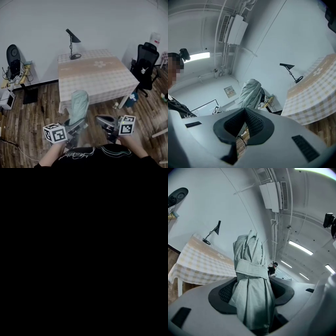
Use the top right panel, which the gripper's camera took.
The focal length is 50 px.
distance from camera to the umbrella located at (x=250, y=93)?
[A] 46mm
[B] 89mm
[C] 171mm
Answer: [C] 171mm
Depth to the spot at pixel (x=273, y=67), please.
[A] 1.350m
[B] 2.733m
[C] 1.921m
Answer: [A] 1.350m
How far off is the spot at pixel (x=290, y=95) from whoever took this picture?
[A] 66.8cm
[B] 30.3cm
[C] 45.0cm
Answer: [A] 66.8cm
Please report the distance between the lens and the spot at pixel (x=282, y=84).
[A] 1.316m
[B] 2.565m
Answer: [A] 1.316m
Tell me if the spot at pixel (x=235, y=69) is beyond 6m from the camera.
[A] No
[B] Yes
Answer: [A] No
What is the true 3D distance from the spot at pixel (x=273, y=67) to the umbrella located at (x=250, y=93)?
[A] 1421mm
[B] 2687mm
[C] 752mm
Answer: [A] 1421mm
